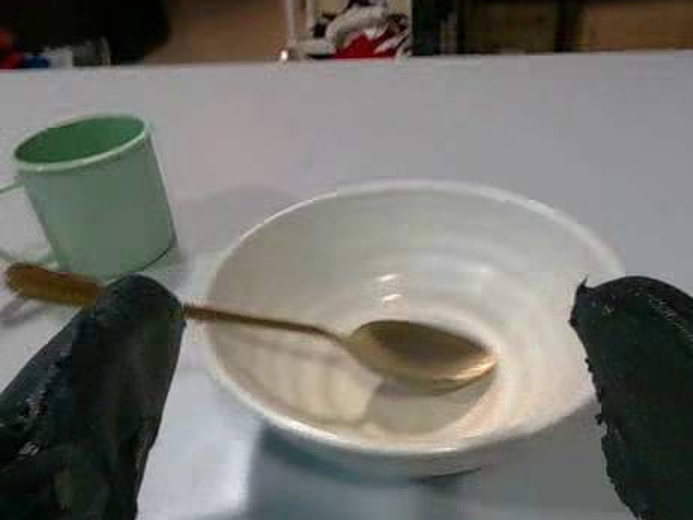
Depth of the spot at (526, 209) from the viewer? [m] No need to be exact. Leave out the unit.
0.27
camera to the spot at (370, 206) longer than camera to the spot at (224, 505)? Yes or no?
yes
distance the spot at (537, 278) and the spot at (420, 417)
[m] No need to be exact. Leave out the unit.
0.08
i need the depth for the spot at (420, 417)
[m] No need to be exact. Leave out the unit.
0.25
